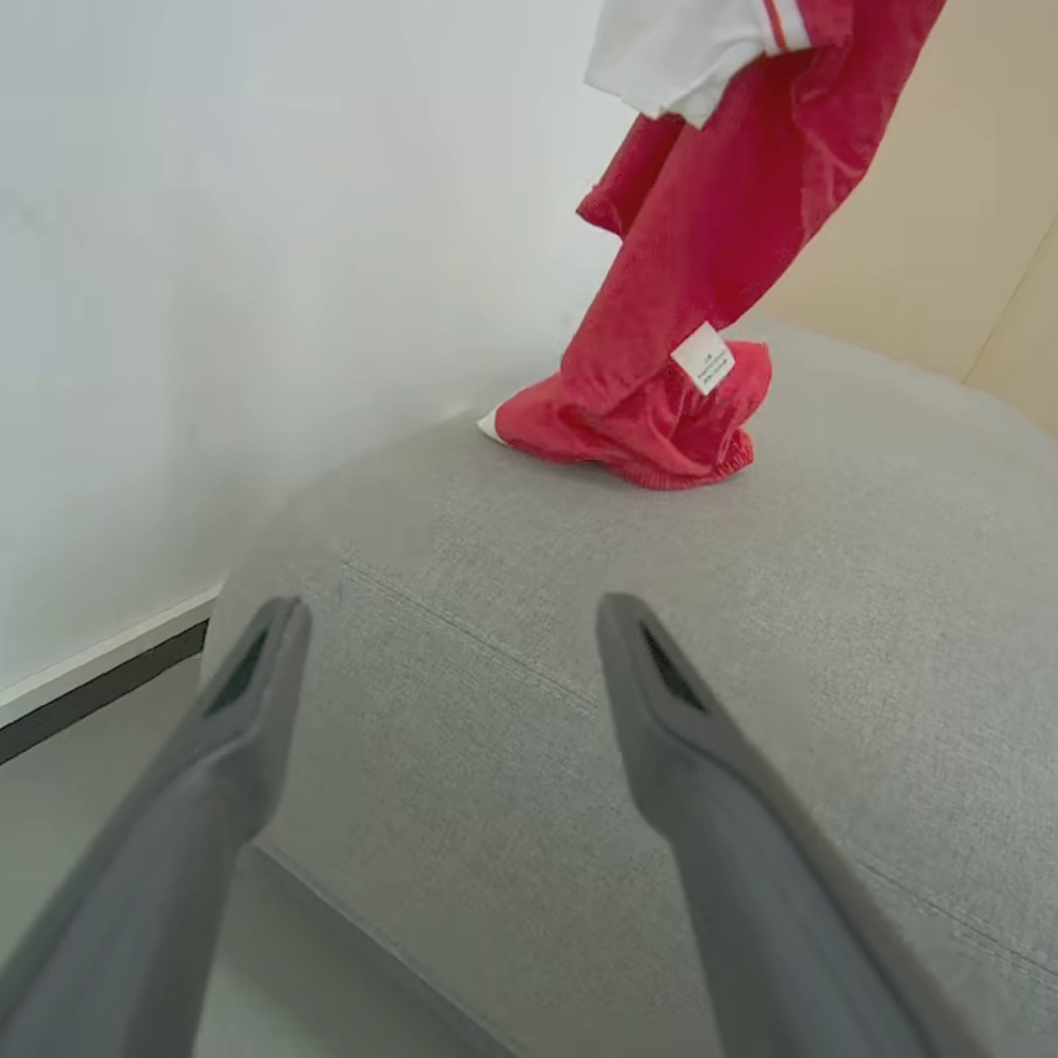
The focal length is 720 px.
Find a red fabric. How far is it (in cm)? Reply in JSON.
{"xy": [717, 196], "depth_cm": 35.7}
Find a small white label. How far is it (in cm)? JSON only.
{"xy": [704, 354], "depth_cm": 40.6}
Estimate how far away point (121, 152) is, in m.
0.46
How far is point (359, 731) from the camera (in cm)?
38.2
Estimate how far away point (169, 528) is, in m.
0.67
